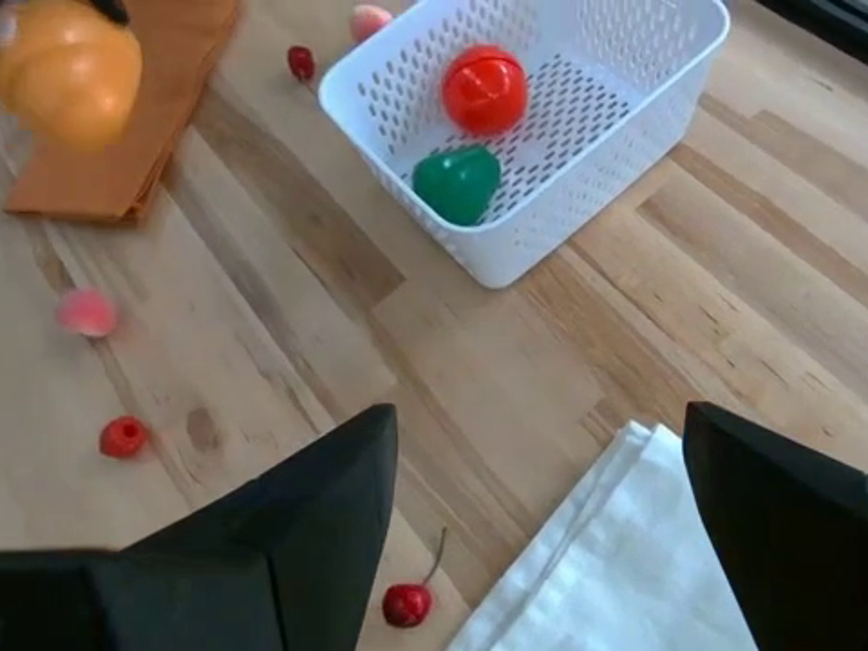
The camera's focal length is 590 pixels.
- Fingertips to the cloth at (615, 586), what's the distance?
- 20.3 cm
- Fingertips to the red cherry at (405, 604), what's the distance?
- 21.7 cm
- Fingertips to the red tomato-like ball at (483, 87), what's the distance?
- 30.3 cm
